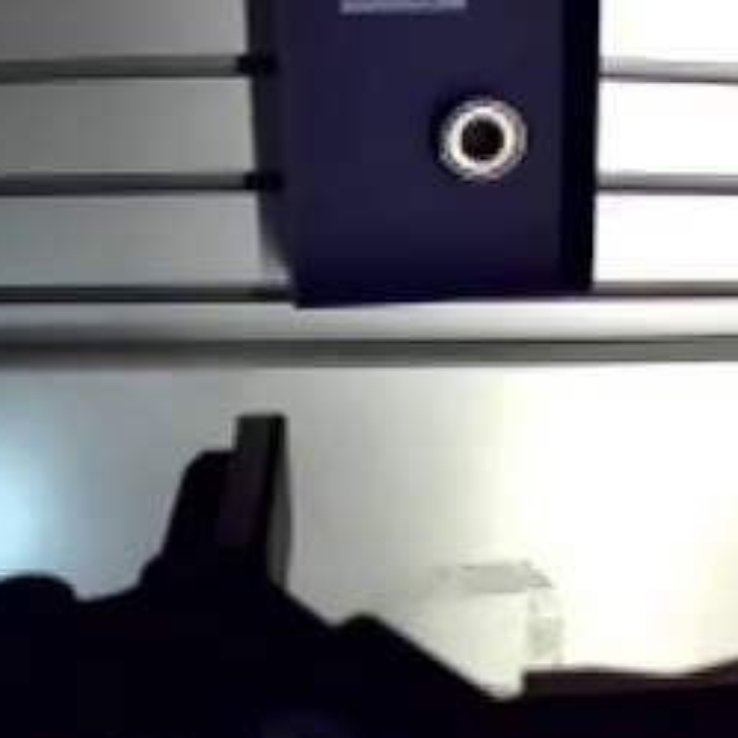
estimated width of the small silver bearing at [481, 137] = 3.5 centimeters
